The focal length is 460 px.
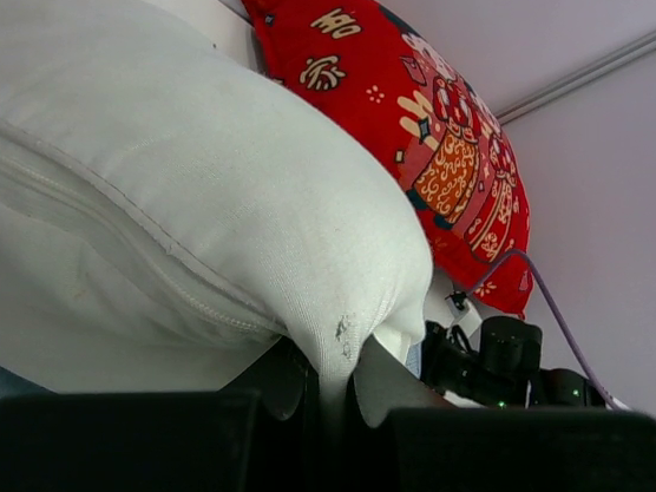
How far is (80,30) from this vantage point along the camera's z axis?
0.155 metres

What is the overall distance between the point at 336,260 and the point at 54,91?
0.099 m

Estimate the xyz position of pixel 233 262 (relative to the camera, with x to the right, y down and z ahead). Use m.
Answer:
(-0.023, 0.004, 0.110)

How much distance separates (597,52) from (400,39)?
0.539 meters

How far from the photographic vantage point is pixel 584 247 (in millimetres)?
925

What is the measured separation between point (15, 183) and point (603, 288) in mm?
986

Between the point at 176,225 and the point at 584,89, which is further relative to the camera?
the point at 584,89

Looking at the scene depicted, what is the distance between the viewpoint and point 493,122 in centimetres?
82.0

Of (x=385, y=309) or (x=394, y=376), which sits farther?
(x=385, y=309)

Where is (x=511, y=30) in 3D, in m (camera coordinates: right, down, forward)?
(0.342, -0.402, 0.858)

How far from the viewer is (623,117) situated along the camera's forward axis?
93.6 cm

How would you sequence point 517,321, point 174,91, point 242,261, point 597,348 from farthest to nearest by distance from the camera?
1. point 597,348
2. point 517,321
3. point 174,91
4. point 242,261

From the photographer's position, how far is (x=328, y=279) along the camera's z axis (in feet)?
0.350

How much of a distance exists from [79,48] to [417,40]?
0.635 m

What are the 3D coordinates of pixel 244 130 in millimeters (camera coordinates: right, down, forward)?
(-24, -34, 135)

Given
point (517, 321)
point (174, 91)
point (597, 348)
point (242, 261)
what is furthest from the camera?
point (597, 348)

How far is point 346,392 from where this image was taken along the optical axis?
0.079m

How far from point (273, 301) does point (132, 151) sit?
0.194 feet

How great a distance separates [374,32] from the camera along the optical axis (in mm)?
643

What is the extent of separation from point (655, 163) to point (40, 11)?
1027mm

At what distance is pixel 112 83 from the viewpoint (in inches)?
5.46

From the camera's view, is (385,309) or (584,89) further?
(584,89)

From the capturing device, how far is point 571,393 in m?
0.518
